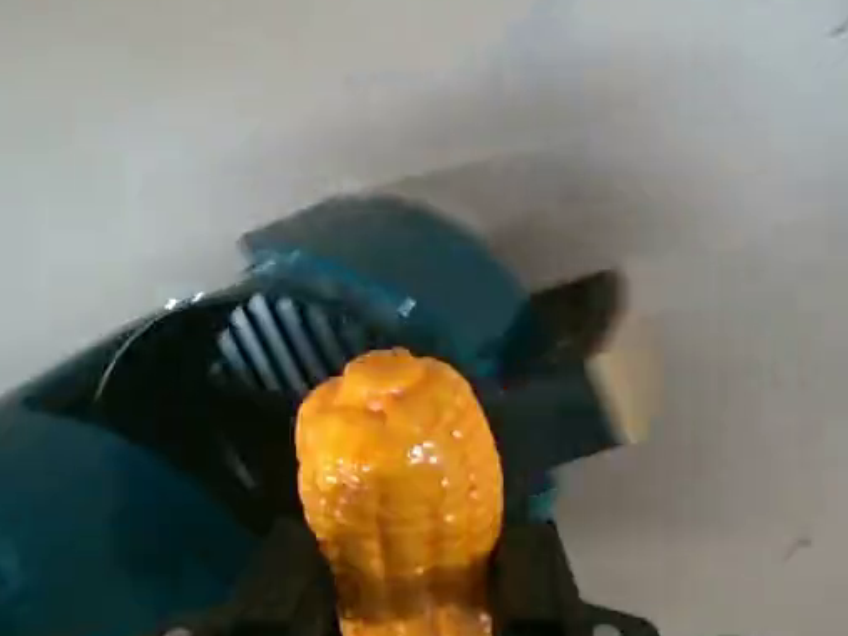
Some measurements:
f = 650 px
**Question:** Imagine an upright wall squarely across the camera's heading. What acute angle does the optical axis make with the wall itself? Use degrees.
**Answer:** 26°.

